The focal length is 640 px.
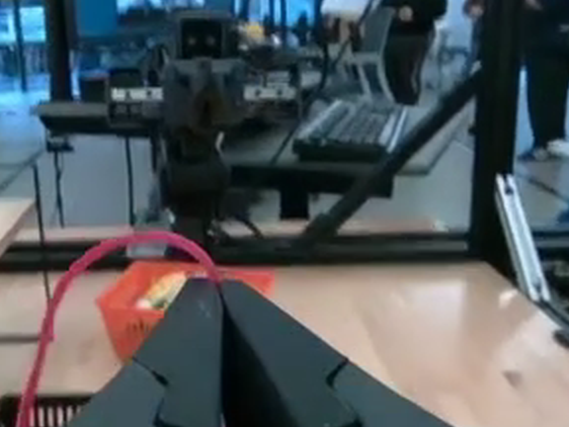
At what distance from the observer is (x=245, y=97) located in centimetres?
61.6

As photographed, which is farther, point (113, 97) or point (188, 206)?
point (188, 206)

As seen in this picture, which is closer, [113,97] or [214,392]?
[214,392]

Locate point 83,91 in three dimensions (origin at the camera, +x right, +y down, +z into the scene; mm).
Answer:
(-415, -253, 1273)

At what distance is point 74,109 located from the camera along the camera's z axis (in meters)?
1.244

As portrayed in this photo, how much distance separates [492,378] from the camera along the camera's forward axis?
0.602 meters

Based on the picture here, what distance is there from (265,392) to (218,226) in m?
0.810

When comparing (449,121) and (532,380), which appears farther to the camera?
(449,121)

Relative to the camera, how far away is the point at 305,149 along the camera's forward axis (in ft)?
3.571

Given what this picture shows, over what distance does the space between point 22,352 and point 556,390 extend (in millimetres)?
480

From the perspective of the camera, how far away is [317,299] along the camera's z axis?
745mm

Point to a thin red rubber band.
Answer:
[143, 238]

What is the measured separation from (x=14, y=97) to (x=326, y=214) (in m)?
3.846

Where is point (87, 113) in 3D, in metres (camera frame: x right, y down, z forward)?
(-0.391, -0.199, 1.224)

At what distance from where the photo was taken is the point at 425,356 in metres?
0.634

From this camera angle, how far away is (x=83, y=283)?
770mm

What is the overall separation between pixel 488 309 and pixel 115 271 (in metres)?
0.434

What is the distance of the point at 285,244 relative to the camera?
847 mm
